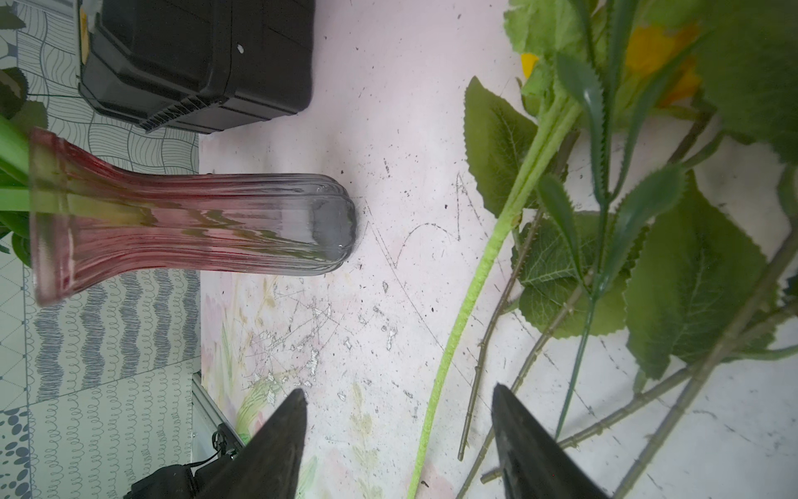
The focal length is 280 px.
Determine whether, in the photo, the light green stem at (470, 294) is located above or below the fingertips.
Above
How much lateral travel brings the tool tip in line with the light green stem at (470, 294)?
Right by 43 mm
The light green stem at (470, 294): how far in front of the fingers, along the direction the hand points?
71 mm
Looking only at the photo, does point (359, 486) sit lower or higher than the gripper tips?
Lower
